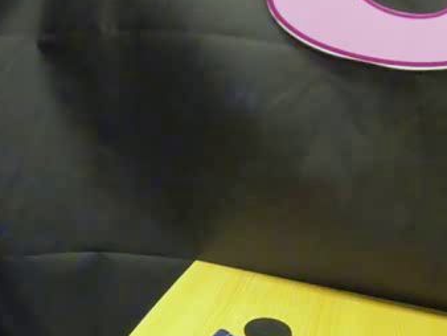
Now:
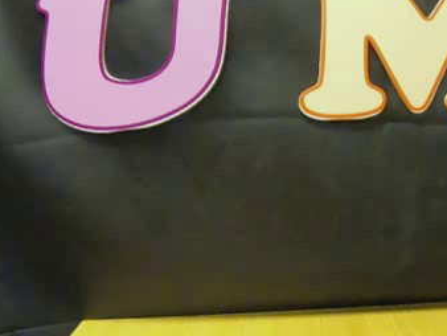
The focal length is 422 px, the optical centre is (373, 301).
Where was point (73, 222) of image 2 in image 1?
[240, 147]
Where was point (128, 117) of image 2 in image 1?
[379, 50]
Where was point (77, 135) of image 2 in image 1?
[298, 48]
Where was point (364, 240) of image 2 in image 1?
out of view
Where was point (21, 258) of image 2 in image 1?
[145, 170]
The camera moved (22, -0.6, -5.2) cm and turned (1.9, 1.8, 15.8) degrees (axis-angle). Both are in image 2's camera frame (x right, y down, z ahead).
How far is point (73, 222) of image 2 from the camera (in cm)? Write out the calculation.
Match in image 1: (240, 147)
Lens distortion: too large to triangulate
Depth by eye ≈ 48.7 cm
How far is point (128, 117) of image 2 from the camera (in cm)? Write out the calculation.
Match in image 1: (379, 50)
Lens distortion: too large to triangulate
Depth by eye ≈ 42.0 cm
